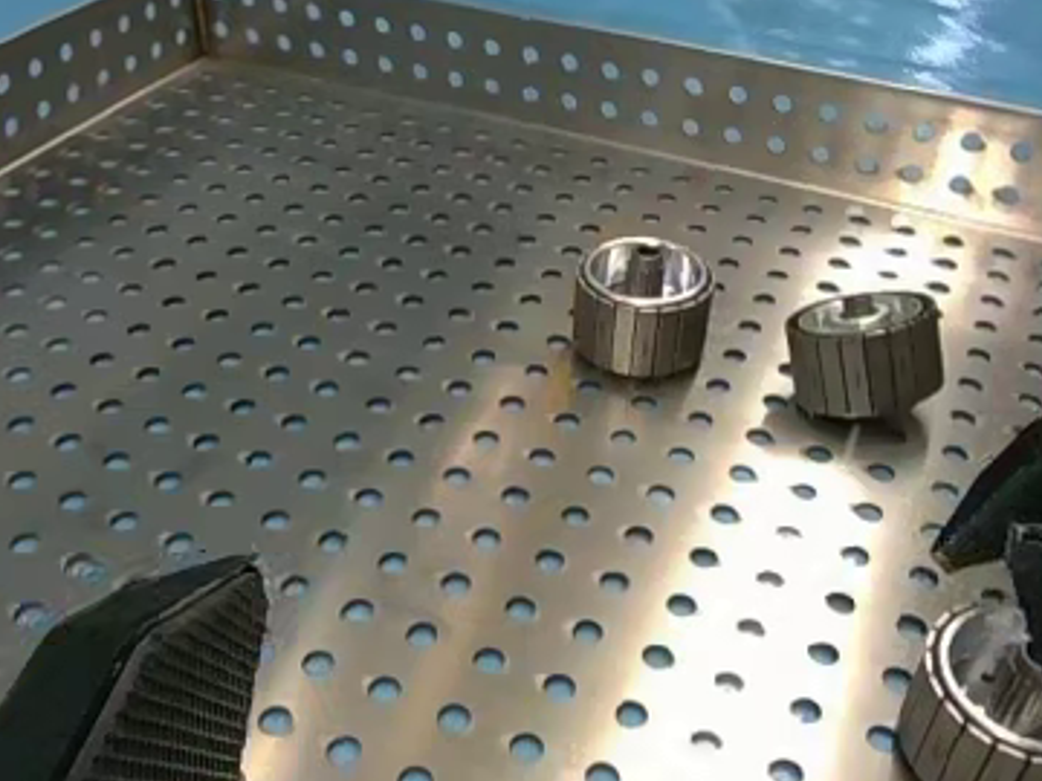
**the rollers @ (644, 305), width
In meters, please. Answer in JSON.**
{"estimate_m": 0.033}

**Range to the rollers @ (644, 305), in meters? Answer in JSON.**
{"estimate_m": 0.274}

